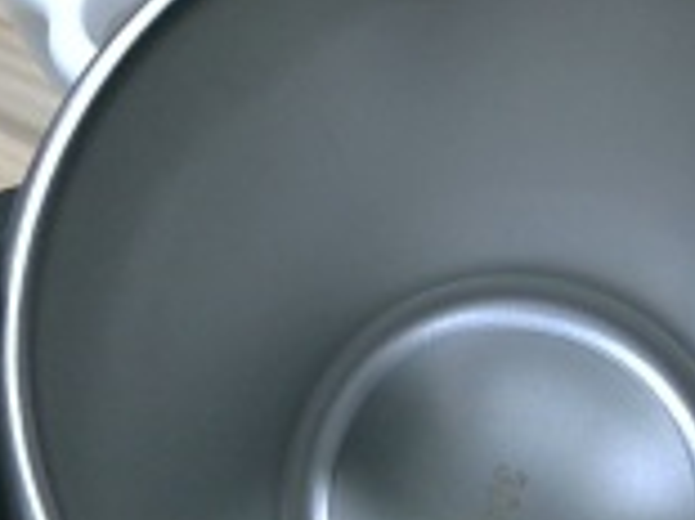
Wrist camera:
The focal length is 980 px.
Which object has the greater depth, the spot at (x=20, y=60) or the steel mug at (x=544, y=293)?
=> The spot at (x=20, y=60) sits farther back.
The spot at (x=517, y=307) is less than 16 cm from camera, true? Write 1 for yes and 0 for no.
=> 1
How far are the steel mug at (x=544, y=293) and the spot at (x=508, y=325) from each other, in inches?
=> Around 0.2 in, point to point.
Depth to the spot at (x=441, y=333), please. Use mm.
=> It's 102 mm away.
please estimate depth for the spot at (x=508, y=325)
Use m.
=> Close to 0.102 m.
